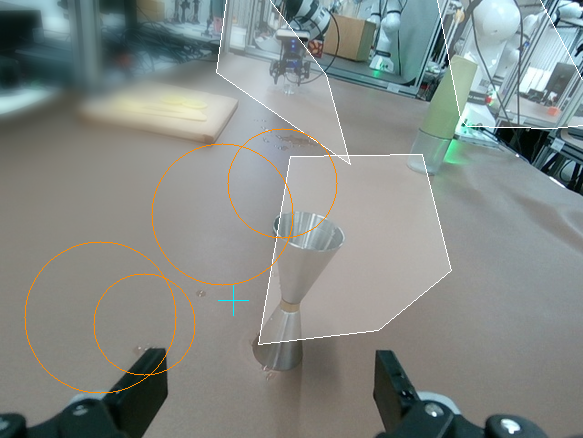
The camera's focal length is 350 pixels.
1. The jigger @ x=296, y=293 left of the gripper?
No.
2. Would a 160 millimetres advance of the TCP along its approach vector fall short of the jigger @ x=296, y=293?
No.
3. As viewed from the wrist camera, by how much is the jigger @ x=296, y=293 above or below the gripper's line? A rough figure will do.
Up: 6 millimetres.
